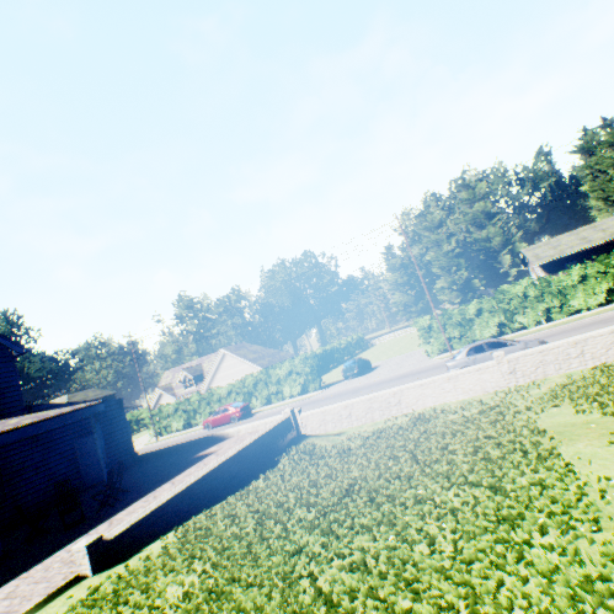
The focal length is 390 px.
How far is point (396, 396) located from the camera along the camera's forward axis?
1855 centimetres

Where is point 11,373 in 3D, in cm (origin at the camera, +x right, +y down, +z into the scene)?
(-1323, 294, 1772)

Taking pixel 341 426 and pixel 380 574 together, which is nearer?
pixel 380 574

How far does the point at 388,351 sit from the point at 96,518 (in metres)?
45.6

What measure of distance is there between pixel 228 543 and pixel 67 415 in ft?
31.4

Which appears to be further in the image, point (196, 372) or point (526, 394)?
point (196, 372)

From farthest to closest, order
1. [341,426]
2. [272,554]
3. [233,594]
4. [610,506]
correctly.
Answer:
[341,426]
[272,554]
[233,594]
[610,506]

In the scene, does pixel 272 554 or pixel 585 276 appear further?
pixel 585 276

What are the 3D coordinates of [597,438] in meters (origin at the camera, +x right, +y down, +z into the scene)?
(5.21, 2.34, 7.35)

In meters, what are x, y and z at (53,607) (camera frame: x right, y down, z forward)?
(-4.73, 5.56, 7.72)

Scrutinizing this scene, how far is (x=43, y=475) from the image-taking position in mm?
17699

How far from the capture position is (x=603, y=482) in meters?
5.67

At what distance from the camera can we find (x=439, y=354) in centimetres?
3294

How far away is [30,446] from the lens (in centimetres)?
1756

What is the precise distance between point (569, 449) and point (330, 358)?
56110 mm

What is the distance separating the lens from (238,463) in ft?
45.4

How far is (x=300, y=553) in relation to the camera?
21.2 ft

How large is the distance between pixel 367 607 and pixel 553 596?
1934 millimetres

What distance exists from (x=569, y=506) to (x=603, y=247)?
4477 cm

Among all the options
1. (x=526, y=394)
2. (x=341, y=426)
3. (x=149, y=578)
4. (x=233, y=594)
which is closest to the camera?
(x=233, y=594)

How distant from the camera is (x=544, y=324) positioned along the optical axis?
97.8 feet

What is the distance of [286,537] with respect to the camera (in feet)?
23.9

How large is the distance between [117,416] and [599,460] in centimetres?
2162
